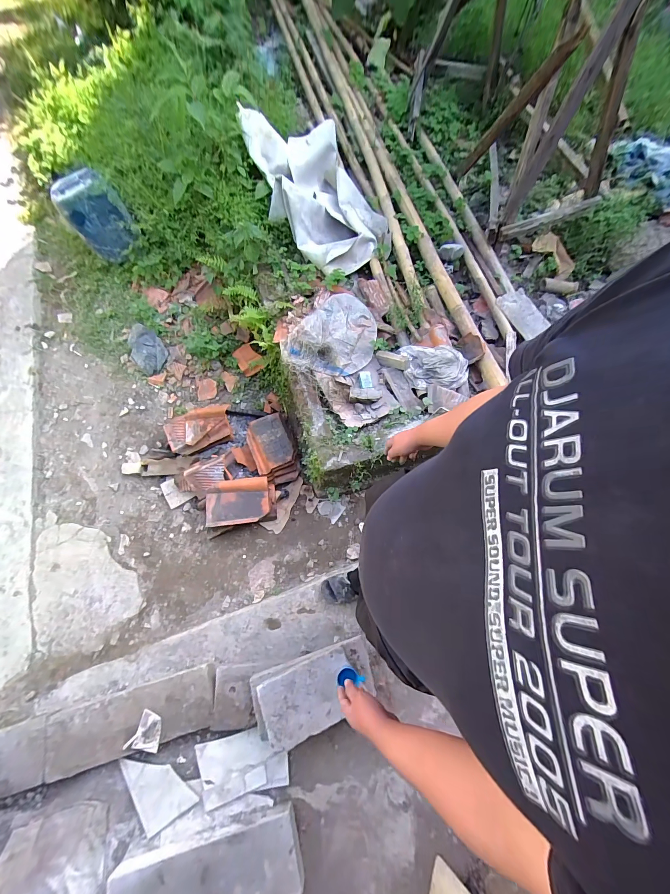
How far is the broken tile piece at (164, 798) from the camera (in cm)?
116.8
